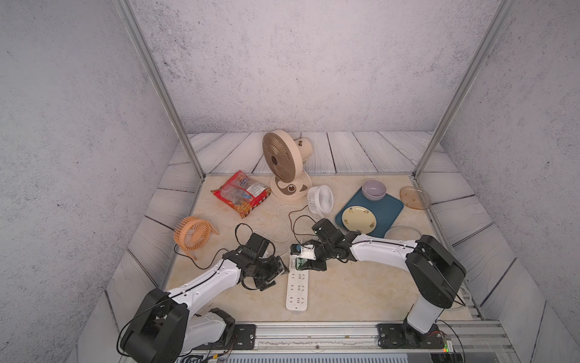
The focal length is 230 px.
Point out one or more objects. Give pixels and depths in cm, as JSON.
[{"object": "red snack bag", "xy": [243, 192], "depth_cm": 107.7}, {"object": "teal plastic tray", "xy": [387, 209], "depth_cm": 107.6}, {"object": "lilac ceramic bowl", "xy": [372, 190], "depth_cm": 111.8}, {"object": "small white fan", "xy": [320, 199], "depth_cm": 98.5}, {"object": "small orange fan", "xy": [190, 233], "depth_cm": 88.2}, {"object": "beige desk fan", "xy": [284, 157], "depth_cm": 93.3}]
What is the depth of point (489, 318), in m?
0.81
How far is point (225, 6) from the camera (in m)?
0.73
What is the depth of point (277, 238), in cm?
99.0
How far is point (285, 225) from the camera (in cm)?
102.6
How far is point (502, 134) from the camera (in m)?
0.76
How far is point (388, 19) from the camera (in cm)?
75.5
